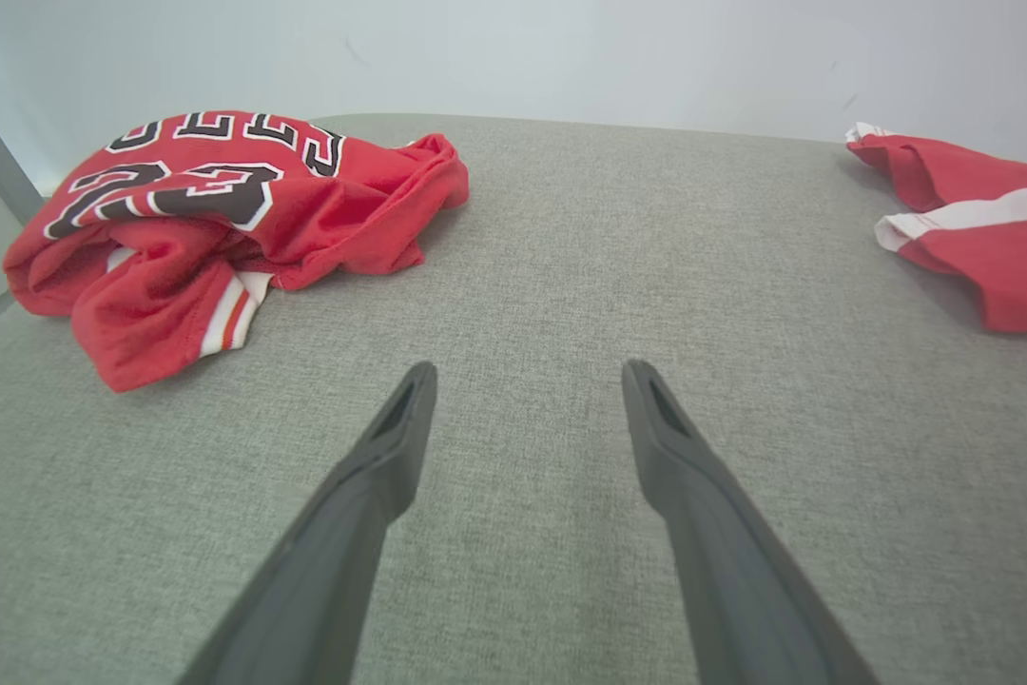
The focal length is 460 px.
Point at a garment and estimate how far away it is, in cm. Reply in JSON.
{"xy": [230, 203], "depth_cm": 18.3}
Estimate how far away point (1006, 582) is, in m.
0.132
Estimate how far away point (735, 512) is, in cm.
6.9
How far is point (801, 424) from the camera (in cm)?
16.5
